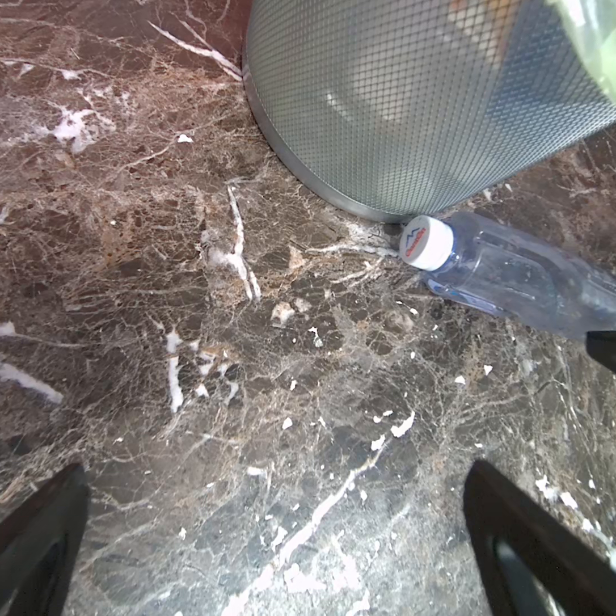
claw tip to the white cap distance = 7.4in
